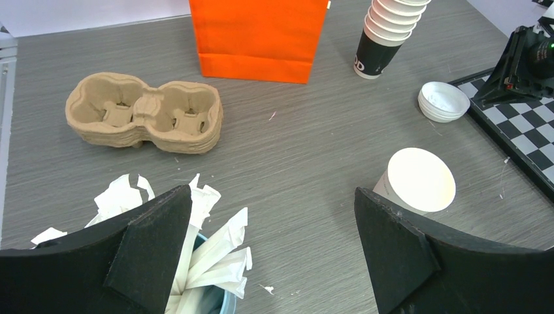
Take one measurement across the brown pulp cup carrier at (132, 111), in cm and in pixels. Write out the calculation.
Physical size ≈ 21.9 cm
Edge pixels: (66, 104), (221, 122)
Size in the image = √((221 - 66)² + (122 - 104)²) = 156 px
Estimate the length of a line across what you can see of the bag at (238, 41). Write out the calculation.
Physical size ≈ 20.9 cm
Edge pixels: (196, 41), (317, 41)
Size in the image = 317 - 196 = 121 px
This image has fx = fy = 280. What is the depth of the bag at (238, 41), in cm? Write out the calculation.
Depth = focal length × physical size / size in the image = 280 × 20.9 / 121 = 48.4 cm
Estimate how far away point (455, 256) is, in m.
0.067
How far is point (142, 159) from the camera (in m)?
0.456
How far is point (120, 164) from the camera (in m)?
0.448
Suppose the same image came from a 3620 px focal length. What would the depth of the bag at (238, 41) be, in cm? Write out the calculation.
Depth = focal length × physical size / size in the image = 3620 × 20.9 / 121 = 625.3 cm
